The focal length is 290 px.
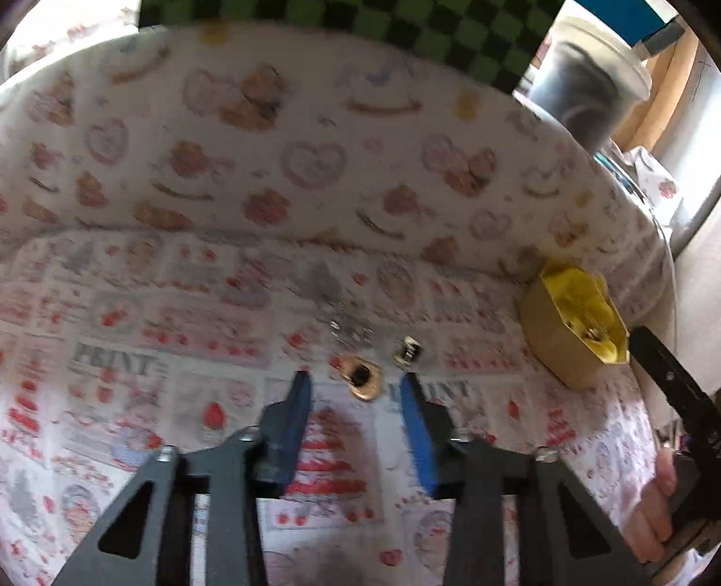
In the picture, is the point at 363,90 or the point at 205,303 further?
the point at 205,303

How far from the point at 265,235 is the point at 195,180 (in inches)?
2.46

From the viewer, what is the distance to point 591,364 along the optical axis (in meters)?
0.166

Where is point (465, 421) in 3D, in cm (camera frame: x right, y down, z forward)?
(6.1, 7.4, 14.9)

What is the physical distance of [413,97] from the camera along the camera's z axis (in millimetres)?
124

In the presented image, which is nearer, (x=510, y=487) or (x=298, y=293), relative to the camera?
(x=510, y=487)

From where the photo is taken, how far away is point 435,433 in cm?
7.9

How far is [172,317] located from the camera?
5.19 inches

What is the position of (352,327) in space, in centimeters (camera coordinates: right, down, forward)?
(-0.5, 2.0, 16.9)

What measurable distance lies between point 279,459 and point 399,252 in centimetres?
17.6

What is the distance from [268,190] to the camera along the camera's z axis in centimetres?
16.1

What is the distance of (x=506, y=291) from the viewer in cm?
24.1

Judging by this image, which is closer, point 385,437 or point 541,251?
point 385,437

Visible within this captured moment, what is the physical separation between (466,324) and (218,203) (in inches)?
7.38

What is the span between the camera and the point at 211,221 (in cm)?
17.1

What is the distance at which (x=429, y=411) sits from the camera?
0.090 metres

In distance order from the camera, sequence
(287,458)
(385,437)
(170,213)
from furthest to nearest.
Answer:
1. (170,213)
2. (385,437)
3. (287,458)

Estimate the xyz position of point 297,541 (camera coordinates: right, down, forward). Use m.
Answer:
(-0.026, 0.106, 0.088)

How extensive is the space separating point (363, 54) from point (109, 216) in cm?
19.2

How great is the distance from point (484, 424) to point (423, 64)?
0.201 metres

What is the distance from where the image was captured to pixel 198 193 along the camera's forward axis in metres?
0.151

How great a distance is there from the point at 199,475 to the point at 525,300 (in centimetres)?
25.4

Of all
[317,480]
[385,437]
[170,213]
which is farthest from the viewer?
[170,213]
